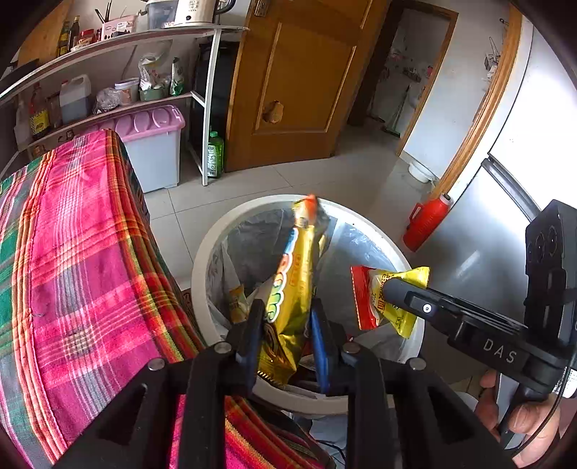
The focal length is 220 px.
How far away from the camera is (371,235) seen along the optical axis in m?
0.27

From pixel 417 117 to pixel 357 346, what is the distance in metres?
2.45

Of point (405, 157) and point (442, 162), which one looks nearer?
point (442, 162)

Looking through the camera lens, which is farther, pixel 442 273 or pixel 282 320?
pixel 442 273

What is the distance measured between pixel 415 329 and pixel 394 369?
0.16 metres

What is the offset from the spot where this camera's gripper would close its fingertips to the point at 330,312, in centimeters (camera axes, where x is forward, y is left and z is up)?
(20.6, -7.2, -6.8)

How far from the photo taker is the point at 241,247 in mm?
260

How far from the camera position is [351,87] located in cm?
102.2

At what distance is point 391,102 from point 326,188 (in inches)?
98.40

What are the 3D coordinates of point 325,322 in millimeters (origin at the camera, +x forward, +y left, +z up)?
(94, -18, -33)

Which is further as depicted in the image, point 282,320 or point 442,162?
point 442,162

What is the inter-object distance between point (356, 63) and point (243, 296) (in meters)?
1.36

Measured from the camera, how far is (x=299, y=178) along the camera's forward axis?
1188 millimetres

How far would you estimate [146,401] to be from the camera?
4.5 centimetres

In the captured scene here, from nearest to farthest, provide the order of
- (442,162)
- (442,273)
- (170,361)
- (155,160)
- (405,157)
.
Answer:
(170,361) → (442,273) → (155,160) → (442,162) → (405,157)

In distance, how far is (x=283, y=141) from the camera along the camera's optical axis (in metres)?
1.12

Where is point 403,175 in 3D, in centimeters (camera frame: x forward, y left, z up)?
(171.3, -105.9, 65.1)

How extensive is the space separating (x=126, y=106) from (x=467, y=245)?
4.414ft

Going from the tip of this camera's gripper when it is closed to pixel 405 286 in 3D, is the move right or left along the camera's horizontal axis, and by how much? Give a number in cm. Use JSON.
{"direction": "right", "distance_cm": 8.1}

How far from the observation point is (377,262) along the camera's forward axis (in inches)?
10.71

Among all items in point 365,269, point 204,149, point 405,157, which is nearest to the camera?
point 365,269

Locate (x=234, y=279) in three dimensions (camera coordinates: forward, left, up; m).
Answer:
(0.265, 0.062, -0.039)

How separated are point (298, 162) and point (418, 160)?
1457 millimetres

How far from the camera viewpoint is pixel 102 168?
17.5 centimetres

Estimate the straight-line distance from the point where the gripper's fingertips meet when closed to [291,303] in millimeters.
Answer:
30

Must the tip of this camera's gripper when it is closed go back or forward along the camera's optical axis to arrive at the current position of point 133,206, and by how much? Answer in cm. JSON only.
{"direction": "forward", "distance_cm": 3.4}

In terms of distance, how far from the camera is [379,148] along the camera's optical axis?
2.02 metres
